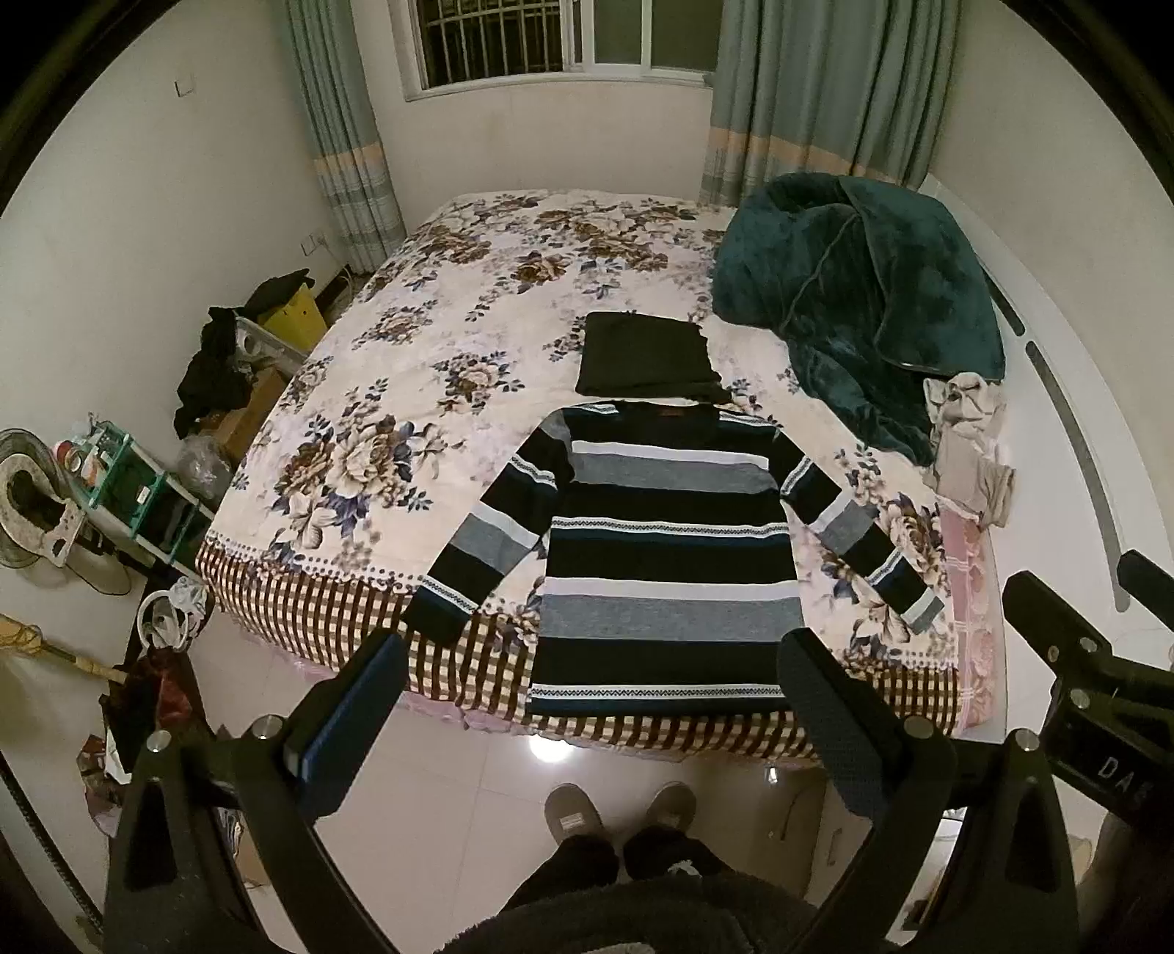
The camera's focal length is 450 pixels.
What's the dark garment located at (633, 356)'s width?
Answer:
~28.3cm
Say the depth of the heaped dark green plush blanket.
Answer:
~86.1cm
